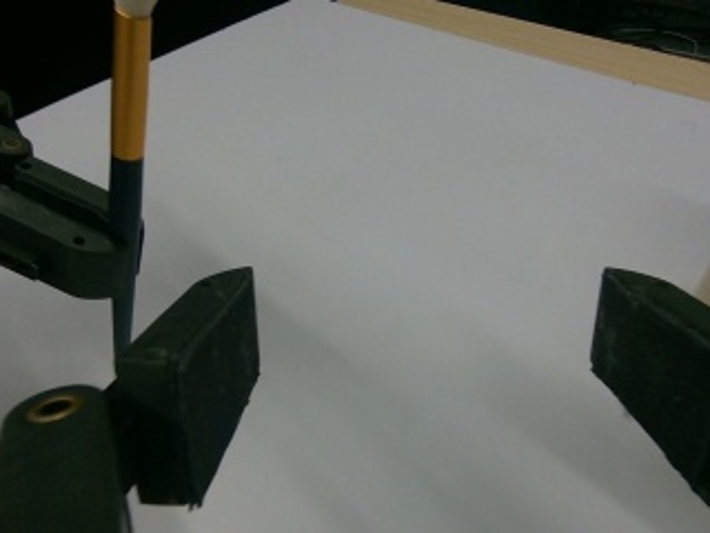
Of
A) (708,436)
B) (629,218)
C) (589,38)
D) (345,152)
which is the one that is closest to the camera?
(708,436)

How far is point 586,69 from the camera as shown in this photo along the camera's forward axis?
1.350ft

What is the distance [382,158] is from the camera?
335 millimetres

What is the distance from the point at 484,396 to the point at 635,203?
0.155 m

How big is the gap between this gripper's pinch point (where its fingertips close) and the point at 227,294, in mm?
46

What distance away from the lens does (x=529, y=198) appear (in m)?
0.285

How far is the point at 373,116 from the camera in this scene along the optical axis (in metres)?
0.374

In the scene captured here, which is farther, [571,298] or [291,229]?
[291,229]

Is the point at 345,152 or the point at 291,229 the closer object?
the point at 291,229

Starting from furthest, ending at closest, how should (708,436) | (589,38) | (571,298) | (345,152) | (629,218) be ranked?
(589,38) → (345,152) → (629,218) → (571,298) → (708,436)

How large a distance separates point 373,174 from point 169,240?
0.137 meters

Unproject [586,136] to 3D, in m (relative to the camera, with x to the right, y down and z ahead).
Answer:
(0.158, -0.088, 0.317)

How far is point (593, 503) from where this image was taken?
171 millimetres

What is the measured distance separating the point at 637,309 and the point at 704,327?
11 mm

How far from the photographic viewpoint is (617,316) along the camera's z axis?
8.6 cm

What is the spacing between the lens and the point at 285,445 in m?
0.206

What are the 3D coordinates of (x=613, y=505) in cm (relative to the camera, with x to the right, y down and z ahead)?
(9.4, 8.7, 16.9)

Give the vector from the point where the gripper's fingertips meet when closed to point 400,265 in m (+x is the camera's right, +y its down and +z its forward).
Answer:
(0.010, -0.007, 0.154)

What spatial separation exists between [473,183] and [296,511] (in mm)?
211

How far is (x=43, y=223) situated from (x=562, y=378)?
7.79 inches

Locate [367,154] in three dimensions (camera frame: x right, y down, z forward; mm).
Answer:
(9, -79, 341)

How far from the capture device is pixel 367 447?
0.200 m

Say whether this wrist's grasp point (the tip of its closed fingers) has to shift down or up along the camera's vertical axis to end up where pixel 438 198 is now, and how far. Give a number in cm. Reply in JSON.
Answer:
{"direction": "up", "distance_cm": 4.8}

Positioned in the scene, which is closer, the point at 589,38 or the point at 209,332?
the point at 209,332

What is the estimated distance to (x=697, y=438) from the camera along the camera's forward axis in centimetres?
6.8

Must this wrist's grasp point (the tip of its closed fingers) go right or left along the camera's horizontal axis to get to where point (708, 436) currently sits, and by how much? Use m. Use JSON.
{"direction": "right", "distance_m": 0.035}

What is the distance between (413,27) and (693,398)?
19.06 inches
